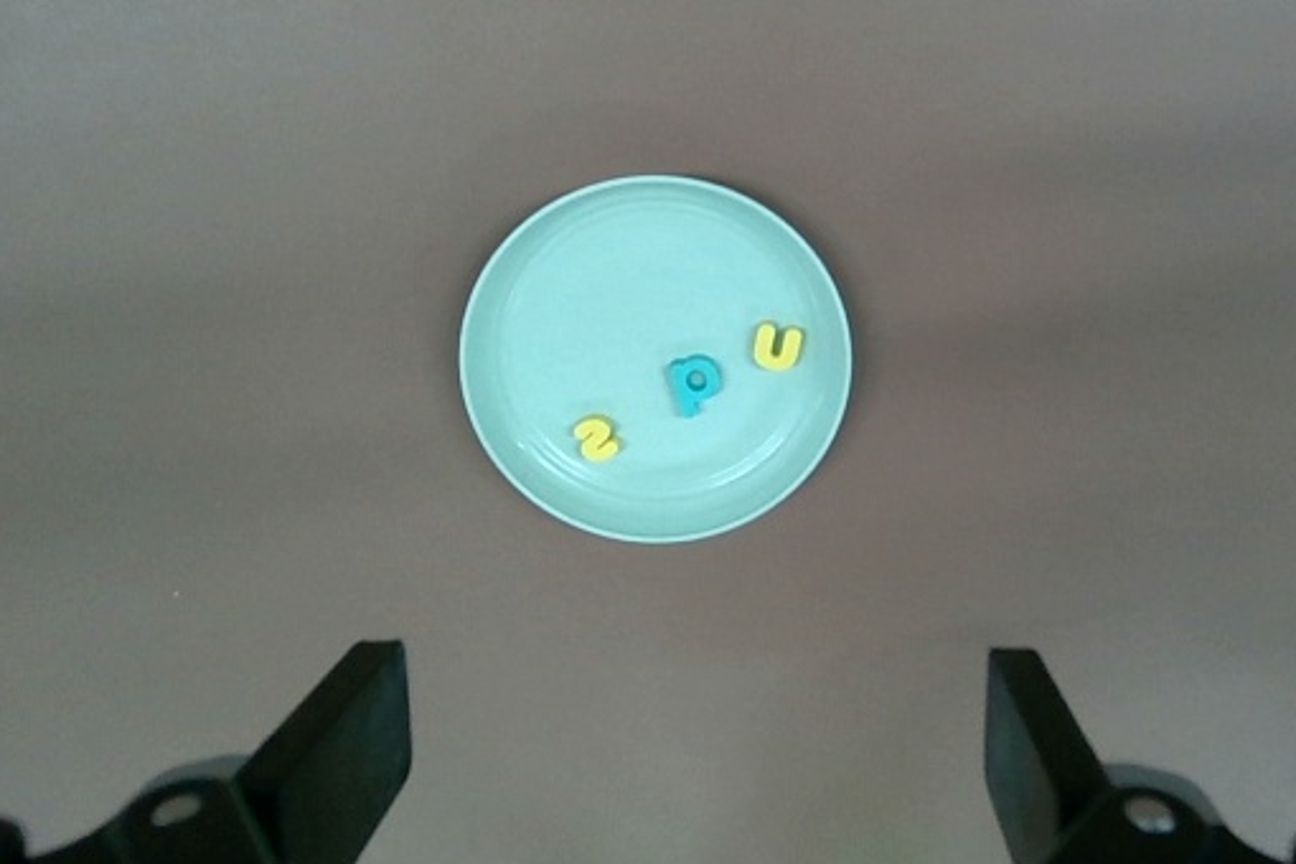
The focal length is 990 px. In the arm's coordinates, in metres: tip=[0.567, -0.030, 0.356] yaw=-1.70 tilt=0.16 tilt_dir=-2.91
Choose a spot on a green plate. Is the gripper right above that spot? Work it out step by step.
Green plate: at (639, 283)
Spot straight below the gripper: (702, 246)
Offset right in the picture ≈ -0.033 m
Offset up in the picture ≈ -0.018 m
Picture right, in the arm's axes = (cos(yaw), sin(yaw)) = (cos(-1.70), sin(-1.70)) = (-0.129, -0.992)
Picture up, in the arm's axes = (-sin(yaw), cos(yaw)) = (0.992, -0.129)
Move = offset right · picture right + offset up · picture up = -0.033 · (-0.129, -0.992) + (-0.018) · (0.992, -0.129) = (-0.014, 0.035) m
Target = tip + move = (0.567, -0.030) + (-0.014, 0.035) = (0.553, 0.005) m
Distance to move = √((-0.014)² + 0.035²) = 0.038 m
Lined up (within 0.02 m)? 0.038 ≥ 0.02, so no
